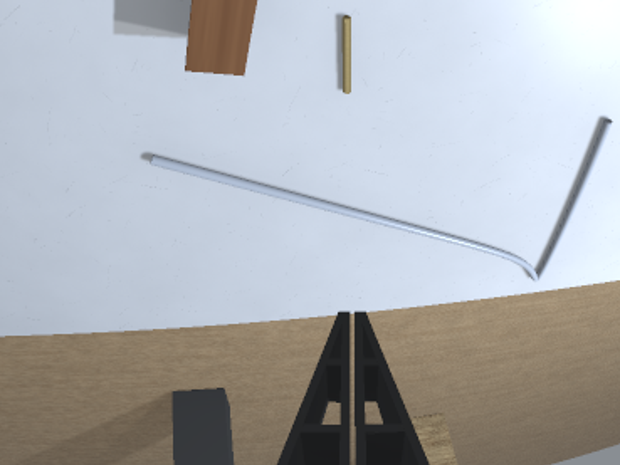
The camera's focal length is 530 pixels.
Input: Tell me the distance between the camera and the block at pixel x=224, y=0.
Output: 22.1 cm
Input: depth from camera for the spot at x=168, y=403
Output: 204.1 cm
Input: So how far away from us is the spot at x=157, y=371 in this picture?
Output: 181.9 cm
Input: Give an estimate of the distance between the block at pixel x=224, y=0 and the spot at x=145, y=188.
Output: 16.9 cm
